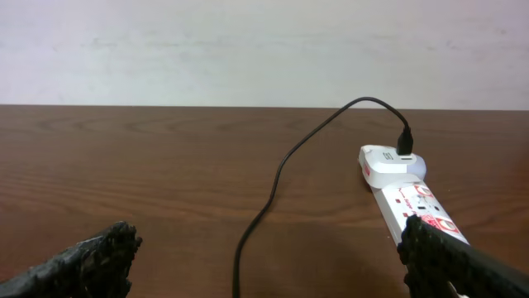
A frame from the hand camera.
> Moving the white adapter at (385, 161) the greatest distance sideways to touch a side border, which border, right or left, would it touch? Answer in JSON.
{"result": "left"}
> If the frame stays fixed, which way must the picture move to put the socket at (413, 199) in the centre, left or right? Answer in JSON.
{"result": "left"}
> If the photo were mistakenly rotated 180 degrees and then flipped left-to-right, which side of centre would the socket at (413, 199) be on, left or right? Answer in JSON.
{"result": "right"}
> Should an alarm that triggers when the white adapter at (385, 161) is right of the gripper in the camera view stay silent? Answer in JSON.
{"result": "no"}
